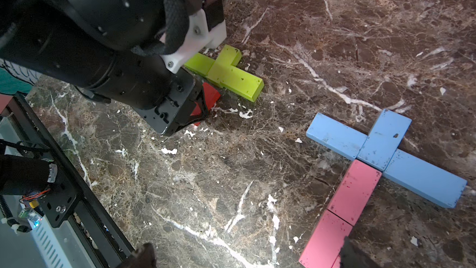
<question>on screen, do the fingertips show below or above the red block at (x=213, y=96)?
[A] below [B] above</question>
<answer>A</answer>
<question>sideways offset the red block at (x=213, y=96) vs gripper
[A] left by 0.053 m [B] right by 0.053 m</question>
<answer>A</answer>
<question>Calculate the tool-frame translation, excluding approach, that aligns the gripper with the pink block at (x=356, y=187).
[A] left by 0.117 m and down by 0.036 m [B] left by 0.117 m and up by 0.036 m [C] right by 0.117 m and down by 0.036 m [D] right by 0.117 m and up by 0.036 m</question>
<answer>C</answer>
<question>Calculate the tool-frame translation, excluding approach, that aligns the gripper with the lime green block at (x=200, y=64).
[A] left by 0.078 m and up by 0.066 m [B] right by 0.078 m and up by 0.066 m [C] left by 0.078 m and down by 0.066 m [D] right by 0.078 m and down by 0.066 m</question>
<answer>A</answer>
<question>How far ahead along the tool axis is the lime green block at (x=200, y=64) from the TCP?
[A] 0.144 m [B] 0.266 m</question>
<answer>B</answer>
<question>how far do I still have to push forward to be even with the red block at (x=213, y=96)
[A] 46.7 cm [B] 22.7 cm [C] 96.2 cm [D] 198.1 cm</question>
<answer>B</answer>
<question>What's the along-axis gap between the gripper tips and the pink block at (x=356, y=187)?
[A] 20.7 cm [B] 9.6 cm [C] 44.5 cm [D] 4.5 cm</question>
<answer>B</answer>
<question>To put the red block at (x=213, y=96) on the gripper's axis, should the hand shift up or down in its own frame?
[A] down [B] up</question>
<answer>B</answer>
